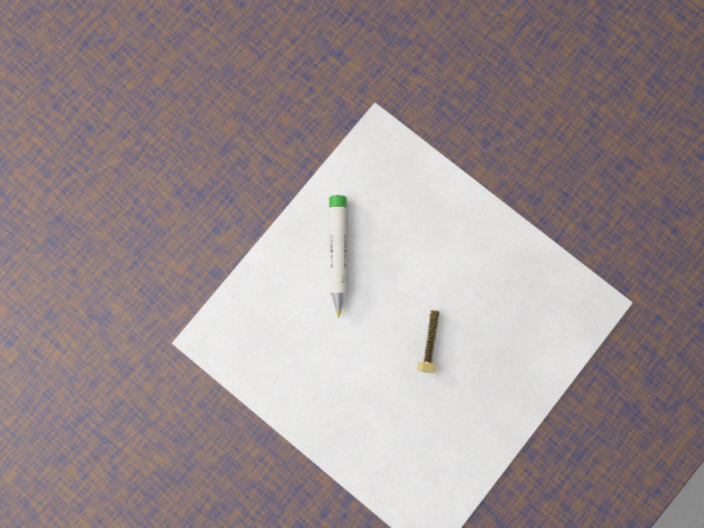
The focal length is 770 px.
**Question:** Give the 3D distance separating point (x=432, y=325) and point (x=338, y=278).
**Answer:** 81mm

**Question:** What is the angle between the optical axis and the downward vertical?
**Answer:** 8 degrees

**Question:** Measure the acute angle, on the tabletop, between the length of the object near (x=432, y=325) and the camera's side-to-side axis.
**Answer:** 81 degrees

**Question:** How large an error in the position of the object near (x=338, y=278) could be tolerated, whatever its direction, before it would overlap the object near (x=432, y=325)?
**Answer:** 65mm

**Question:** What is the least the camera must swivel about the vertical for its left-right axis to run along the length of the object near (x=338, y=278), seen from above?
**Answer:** 90 degrees

